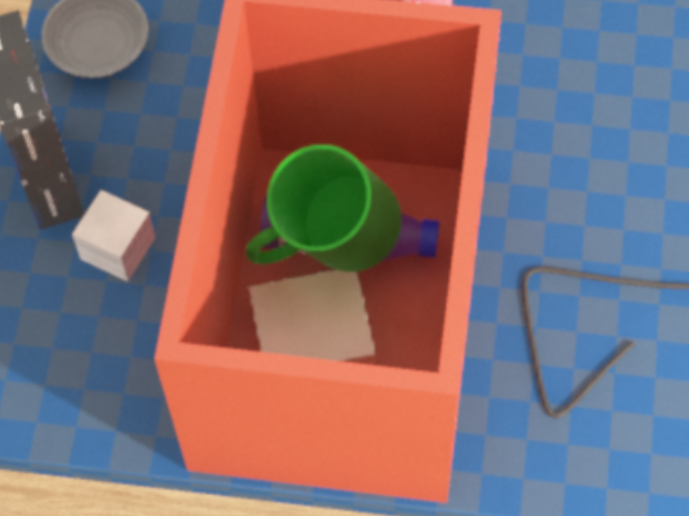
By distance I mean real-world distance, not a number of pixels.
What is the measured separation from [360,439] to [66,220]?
0.35 meters

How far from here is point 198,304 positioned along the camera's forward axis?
1.24m

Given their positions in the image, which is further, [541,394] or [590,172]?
[590,172]

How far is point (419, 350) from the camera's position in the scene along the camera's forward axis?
1408 millimetres

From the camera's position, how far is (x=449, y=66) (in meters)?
1.34

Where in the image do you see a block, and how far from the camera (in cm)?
(114, 234), 141.2 cm

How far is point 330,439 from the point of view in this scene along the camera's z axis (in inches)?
49.82

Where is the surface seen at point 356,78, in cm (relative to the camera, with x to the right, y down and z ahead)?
(1.0, -13.8, 137.2)

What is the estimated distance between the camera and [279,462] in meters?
1.32

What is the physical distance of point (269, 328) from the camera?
1.39m

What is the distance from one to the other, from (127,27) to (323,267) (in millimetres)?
289

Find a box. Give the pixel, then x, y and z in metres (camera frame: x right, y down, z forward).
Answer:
(314, 318), at (-0.024, 0.048, 1.392)

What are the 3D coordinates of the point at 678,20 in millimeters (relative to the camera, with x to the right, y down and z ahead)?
(288, -205, 1542)

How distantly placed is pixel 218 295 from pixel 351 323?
0.12 m

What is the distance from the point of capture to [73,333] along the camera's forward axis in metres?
1.42

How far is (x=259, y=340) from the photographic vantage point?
4.544ft

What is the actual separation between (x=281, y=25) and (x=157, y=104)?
23.0 centimetres
